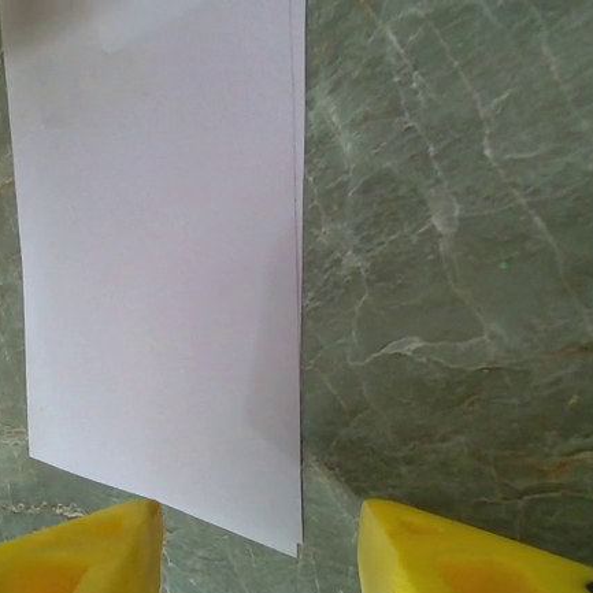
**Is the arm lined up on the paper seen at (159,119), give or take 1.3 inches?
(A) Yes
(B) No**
(B)

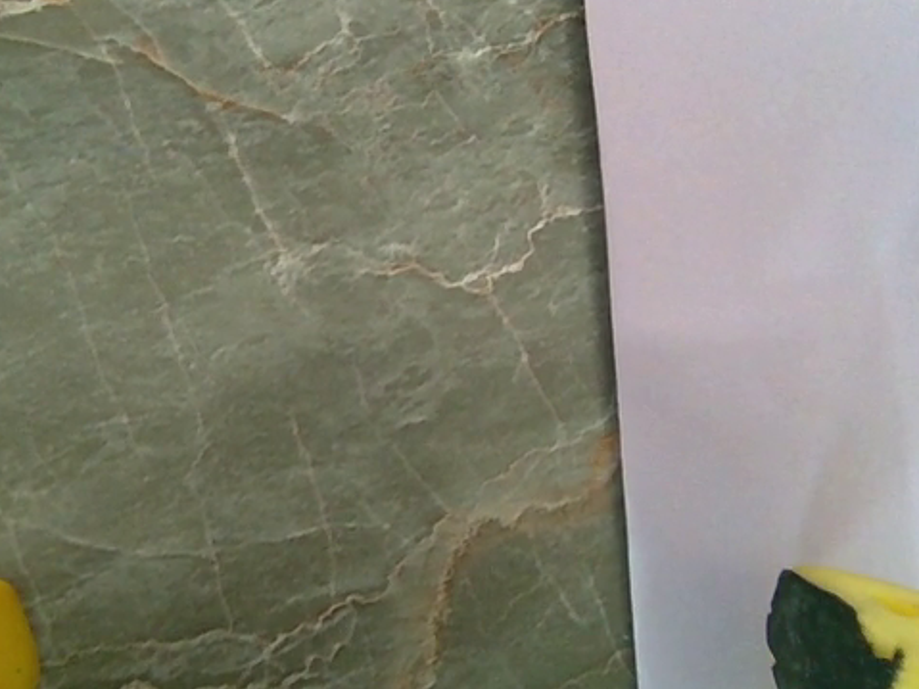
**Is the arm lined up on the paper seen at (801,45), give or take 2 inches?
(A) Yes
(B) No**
(B)

